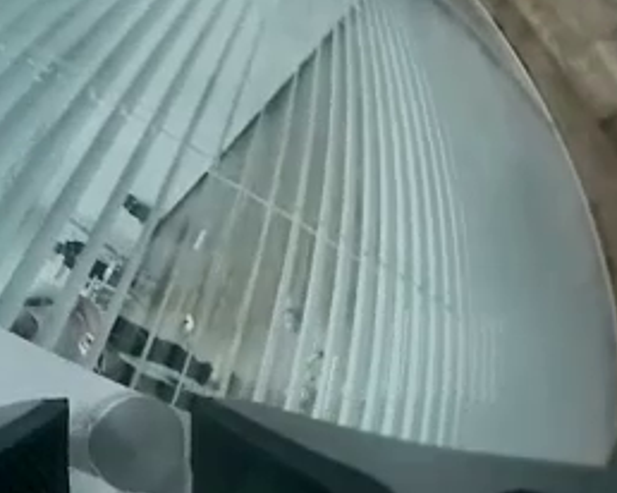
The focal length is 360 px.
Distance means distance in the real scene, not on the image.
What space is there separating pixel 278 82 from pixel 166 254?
20.8cm

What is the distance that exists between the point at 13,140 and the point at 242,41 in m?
0.235

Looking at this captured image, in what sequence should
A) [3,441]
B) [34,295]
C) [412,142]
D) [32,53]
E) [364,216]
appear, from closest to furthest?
[3,441] → [34,295] → [32,53] → [364,216] → [412,142]

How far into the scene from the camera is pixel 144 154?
0.630 ft

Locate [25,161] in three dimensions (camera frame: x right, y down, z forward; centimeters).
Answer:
(-13.9, -4.4, 14.0)

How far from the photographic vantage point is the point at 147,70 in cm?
21.9

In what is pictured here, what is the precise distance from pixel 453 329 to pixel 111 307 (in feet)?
1.002

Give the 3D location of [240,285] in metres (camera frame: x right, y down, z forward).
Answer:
(-0.038, 0.023, 0.208)

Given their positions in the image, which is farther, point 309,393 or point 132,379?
point 309,393

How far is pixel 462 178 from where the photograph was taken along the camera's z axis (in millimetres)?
483

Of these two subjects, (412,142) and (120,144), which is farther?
(412,142)

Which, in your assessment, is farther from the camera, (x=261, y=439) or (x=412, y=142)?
(x=412, y=142)

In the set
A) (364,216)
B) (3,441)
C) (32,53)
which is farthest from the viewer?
(364,216)

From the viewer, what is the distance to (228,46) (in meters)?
0.291

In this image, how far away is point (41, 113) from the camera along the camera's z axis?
0.508 ft

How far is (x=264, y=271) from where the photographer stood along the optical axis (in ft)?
0.739

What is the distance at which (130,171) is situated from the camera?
0.182m

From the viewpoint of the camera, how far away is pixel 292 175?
10.98 inches

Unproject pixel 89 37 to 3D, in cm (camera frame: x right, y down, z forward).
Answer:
(-14.1, -15.3, 19.8)

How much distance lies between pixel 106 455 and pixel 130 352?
0.060m

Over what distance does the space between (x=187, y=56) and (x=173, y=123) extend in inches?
3.08

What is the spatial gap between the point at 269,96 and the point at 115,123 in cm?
14.7

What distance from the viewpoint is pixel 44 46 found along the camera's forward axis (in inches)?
6.70
